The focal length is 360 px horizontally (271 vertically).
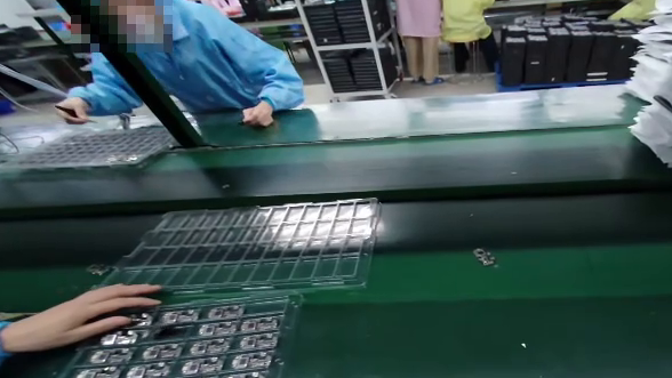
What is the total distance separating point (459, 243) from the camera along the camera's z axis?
552 millimetres

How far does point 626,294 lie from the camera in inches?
13.83

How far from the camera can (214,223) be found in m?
0.762

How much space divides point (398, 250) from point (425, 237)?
6.1 centimetres

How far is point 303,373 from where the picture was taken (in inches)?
14.89

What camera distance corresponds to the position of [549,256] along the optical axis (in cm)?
46.6

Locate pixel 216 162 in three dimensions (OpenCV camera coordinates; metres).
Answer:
(-0.297, -0.077, 1.152)

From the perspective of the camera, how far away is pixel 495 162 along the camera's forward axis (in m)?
0.893

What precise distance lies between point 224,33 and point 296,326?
1107mm

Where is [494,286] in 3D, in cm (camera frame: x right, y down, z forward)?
(20.0, 16.1, 42.4)

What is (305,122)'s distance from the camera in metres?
1.462

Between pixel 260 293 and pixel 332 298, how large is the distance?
0.108m

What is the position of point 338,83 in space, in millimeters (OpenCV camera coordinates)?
(77, -1126, 3577)

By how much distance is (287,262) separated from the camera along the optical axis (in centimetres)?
59.2

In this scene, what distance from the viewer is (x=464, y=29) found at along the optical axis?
343.3 centimetres

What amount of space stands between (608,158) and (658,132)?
0.500 ft
